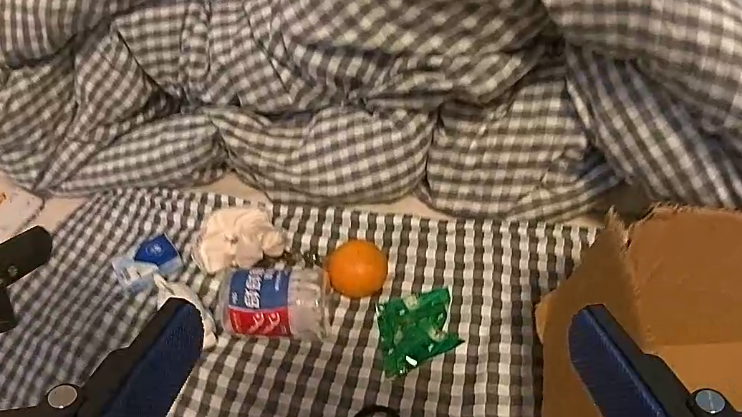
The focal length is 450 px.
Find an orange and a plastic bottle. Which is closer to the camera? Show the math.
Orange: at (358, 265), depth ≈ 38.8 cm
Plastic bottle: at (258, 301), depth ≈ 33.0 cm
Comparison: 33.0 < 38.8
Answer: plastic bottle
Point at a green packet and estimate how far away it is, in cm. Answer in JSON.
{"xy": [410, 323], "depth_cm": 34.7}
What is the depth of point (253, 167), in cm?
48.5
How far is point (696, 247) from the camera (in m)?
0.260
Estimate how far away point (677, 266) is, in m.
0.271
